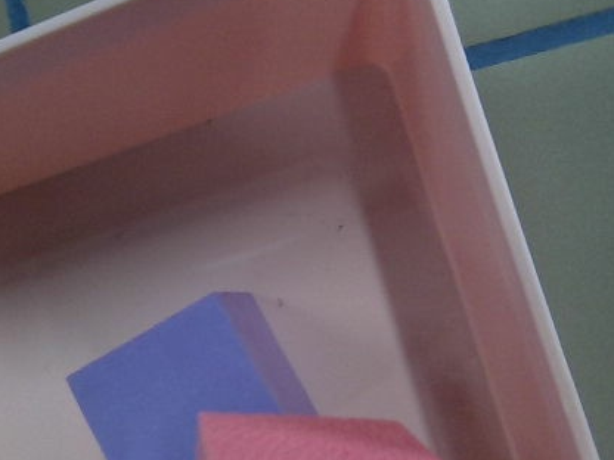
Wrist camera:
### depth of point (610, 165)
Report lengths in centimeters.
27.5 centimeters.

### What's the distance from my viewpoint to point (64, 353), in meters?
0.293 meters.

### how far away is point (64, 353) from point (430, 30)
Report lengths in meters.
0.204 meters.

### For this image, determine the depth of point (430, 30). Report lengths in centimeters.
19.4 centimeters.

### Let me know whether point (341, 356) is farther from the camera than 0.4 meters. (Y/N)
N.

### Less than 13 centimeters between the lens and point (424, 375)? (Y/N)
N.

